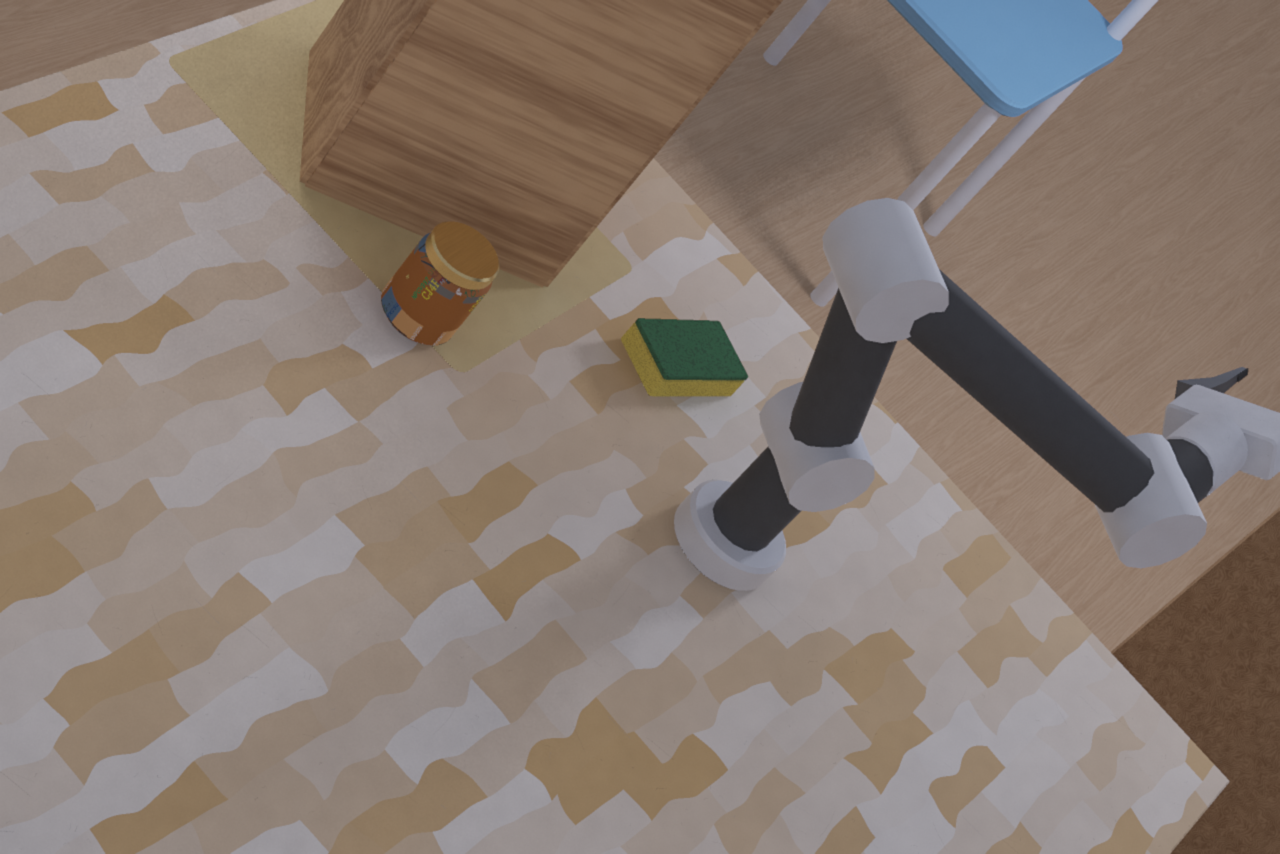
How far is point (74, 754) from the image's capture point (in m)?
2.005

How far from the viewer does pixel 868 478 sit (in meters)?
2.450

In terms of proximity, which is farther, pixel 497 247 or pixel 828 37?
pixel 828 37

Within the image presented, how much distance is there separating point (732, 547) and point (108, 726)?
2.233 feet

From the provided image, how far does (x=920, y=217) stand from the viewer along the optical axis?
4411 millimetres

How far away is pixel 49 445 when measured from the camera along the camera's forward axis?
217.6 cm

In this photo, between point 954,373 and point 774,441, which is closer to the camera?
point 954,373

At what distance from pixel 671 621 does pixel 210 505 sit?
0.450 meters

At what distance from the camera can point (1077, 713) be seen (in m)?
2.705

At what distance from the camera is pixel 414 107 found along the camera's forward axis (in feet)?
8.147

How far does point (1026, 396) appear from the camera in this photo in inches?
91.05

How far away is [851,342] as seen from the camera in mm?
2306

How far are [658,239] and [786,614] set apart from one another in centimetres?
46.0

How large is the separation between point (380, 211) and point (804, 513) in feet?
1.635

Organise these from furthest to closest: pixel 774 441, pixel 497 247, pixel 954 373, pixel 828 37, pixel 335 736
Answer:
pixel 828 37, pixel 497 247, pixel 774 441, pixel 954 373, pixel 335 736

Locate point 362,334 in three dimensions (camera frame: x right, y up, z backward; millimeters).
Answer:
(-248, 83, -2465)

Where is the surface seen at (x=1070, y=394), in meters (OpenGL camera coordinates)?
(0.365, 0.028, -2.339)
